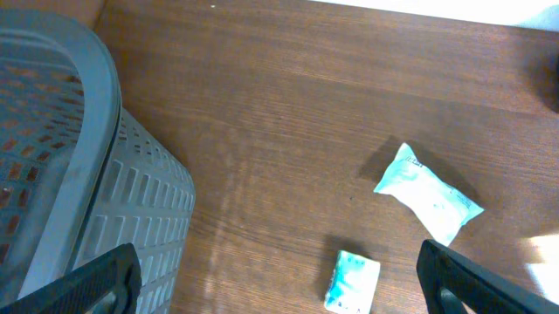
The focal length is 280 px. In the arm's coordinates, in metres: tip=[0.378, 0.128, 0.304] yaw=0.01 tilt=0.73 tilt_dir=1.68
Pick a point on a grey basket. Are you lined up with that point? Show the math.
Grey basket: pixel (98, 187)
Spot straight below the gripper: (298, 242)
Gap right in the picture ≈ -0.103 m
Gap up in the picture ≈ 0.031 m
Picture right, in the arm's axes = (cos(yaw), sin(yaw)) = (cos(0.01), sin(0.01)) = (1.000, 0.010)
Picture up, in the arm's axes = (-sin(yaw), cos(yaw)) = (-0.010, 1.000)
Move = gap right * picture right + gap up * picture up = -0.103 * (1.000, 0.010) + 0.031 * (-0.010, 1.000) = (-0.103, 0.030) m
New position = tip + move = (0.378, 0.128) + (-0.103, 0.030) = (0.275, 0.158) m
Distance to move = sqrt((-0.103)^2 + 0.030^2) = 0.107 m
Lined up (within 0.02 m)? 0.107 >= 0.02, so no
